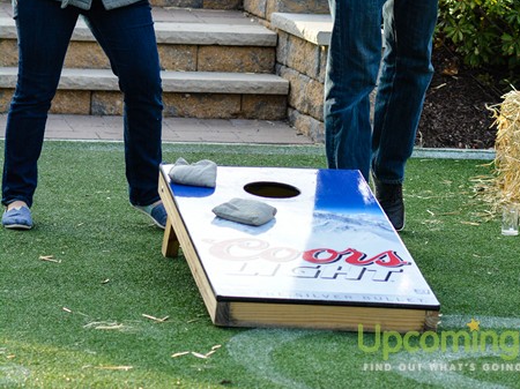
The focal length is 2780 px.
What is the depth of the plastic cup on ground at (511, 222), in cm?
990.3
